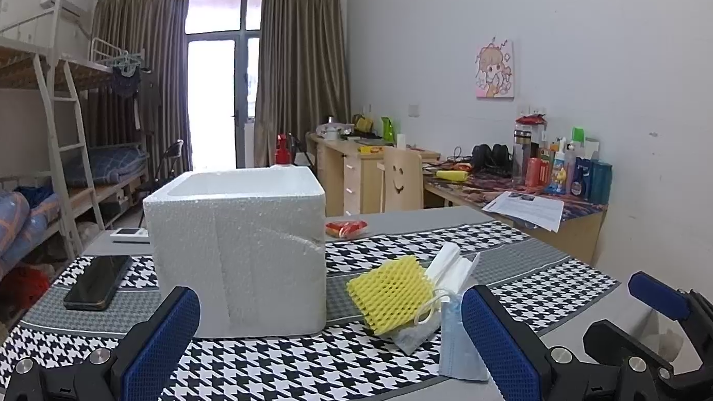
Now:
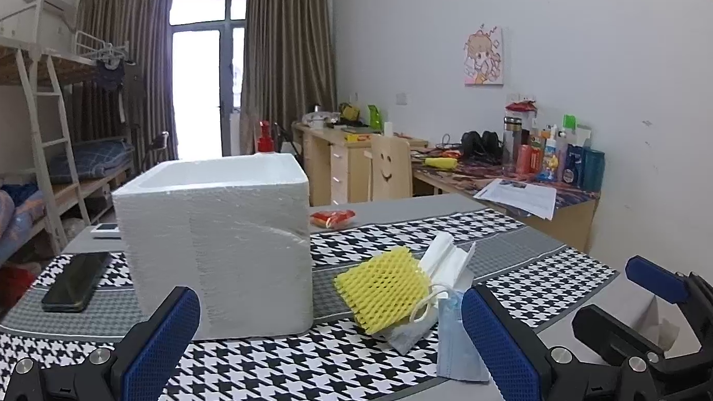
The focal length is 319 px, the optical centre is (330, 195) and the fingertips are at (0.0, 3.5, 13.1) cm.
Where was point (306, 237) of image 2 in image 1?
[321, 245]
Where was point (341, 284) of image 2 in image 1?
[352, 288]
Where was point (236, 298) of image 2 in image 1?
[255, 299]
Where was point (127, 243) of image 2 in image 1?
[154, 246]
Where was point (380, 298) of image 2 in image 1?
[388, 302]
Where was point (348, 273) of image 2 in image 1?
[359, 278]
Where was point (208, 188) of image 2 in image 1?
[233, 198]
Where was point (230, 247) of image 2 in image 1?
[251, 251]
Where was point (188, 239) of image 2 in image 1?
[213, 244]
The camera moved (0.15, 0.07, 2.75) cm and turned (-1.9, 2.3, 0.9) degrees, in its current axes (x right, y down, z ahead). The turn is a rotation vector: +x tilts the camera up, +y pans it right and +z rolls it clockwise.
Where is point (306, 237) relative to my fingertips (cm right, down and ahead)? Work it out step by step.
Match in image 1: (321, 245)
Lens distortion: small
Corrected for the turn = (321, 245) rotated by (1.9, -2.3, -0.9) degrees = (309, 235)
Disparity in x = 309 − 306 = 3 px, too small to triangulate
Depth by eye ≈ 28.1 cm
Right of the camera = (x − centre x) × depth ÷ focal length = (306 − 330) × 28.1 ÷ 319 = -2.1 cm
Down from the camera = (y − centre y) × depth ÷ focal length = (237 − 195) × 28.1 ÷ 319 = 3.7 cm
Offset = (right, down, depth) − fingertips = (-2.1, 3.7, 28.1) − (0.0, 3.5, 13.1) = (-2.1, 0.2, 15.0) cm
Between the fingers? no
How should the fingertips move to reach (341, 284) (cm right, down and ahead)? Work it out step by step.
Match in image 1: (352, 288)
Lens distortion: small
Corrected for the turn = (352, 288) rotated by (1.9, -2.3, -0.9) degrees = (340, 276)
Disparity in y = 276 − 284 = -8 px, too small to triangulate
Depth by eye ≈ 28.9 cm
Right of the camera ≈ 1.0 cm
Down from the camera ≈ 8.3 cm
Offset = (right, down, depth) − fingertips = (1.0, 8.3, 28.9) − (0.0, 3.5, 13.1) = (1.0, 4.8, 15.8) cm
Between the fingers? no
